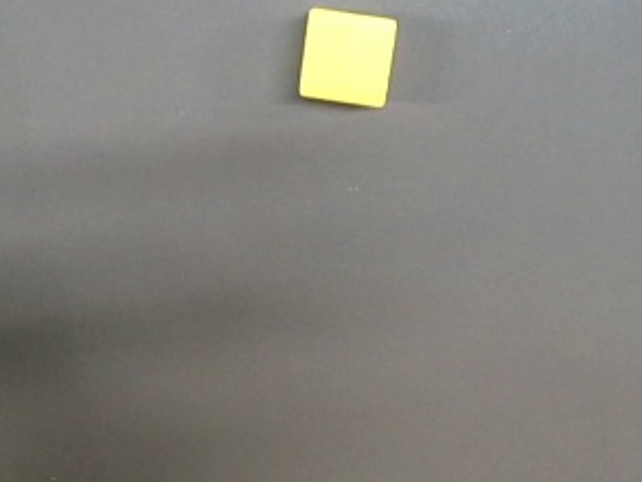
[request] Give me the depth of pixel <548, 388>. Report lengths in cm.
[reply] Measured from the camera, pixel <548, 388> is 57cm away.
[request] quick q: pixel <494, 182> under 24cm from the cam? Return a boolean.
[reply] False
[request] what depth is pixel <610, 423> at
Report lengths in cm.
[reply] In this image, the depth of pixel <610, 423> is roughly 58cm.
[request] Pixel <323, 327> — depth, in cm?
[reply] The range from the camera to pixel <323, 327> is 57cm.
